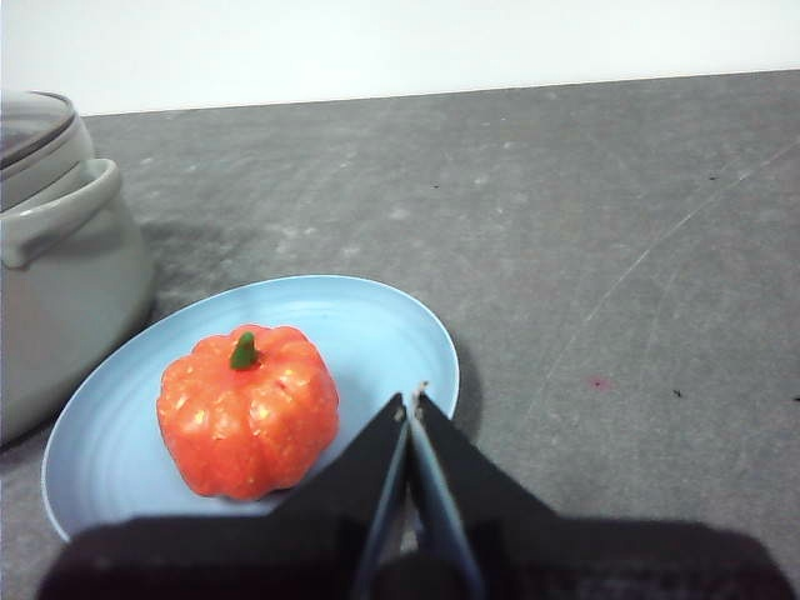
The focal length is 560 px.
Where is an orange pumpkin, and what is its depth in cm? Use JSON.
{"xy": [245, 405], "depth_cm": 22.8}
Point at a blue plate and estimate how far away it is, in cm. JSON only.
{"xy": [109, 471], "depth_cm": 27.1}
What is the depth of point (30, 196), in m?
0.27
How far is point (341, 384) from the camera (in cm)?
30.8
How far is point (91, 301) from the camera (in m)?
0.30
